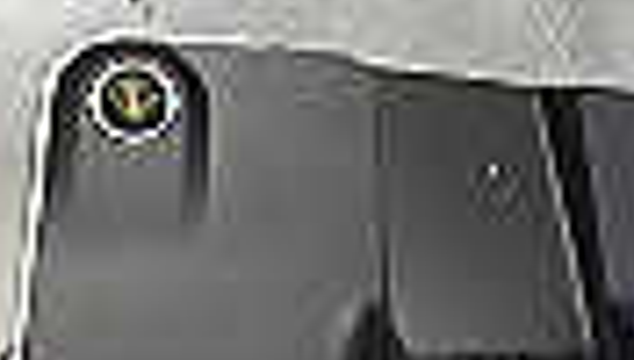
[request] Verify: pixel (522, 118) has smaller depth from the camera than pixel (104, 327).
[reply] Nope
[request] Looking at this photo, what's the depth of pixel (385, 241)?
[reply] 19 in
[request] Measure the straight-line distance from pixel (471, 176) to pixel (385, 241).
[reply] 4 in
[request] depth of pixel (399, 241)
[reply] 20 in
